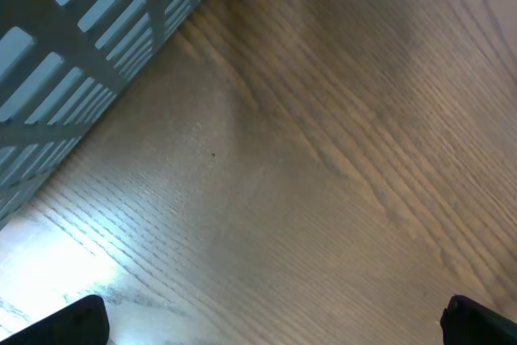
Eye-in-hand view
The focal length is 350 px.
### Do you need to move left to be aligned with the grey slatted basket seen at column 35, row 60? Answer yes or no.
yes

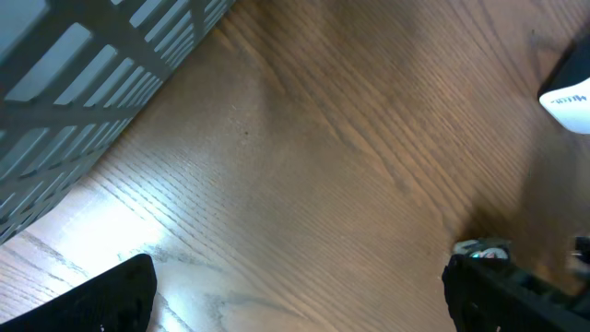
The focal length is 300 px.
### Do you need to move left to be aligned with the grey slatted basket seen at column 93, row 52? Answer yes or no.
yes

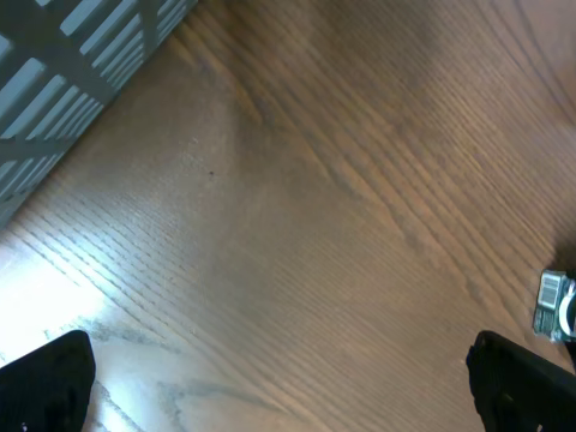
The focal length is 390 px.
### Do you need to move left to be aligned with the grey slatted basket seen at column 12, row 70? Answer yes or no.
yes

